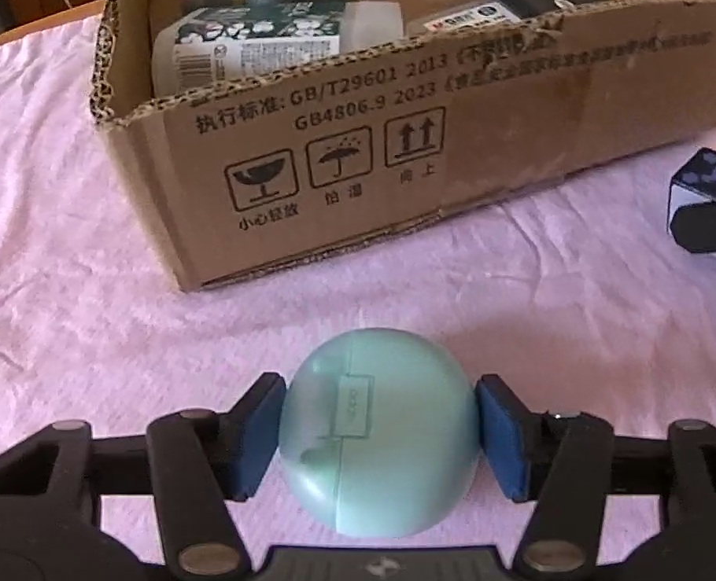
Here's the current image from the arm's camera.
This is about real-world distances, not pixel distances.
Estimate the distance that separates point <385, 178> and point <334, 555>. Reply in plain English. Approximately 139 mm.
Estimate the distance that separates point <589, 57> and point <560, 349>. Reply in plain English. approx 96 mm
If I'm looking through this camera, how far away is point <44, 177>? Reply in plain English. The camera is 238 mm from point <44, 177>.
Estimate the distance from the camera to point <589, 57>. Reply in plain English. Looks like 171 mm.
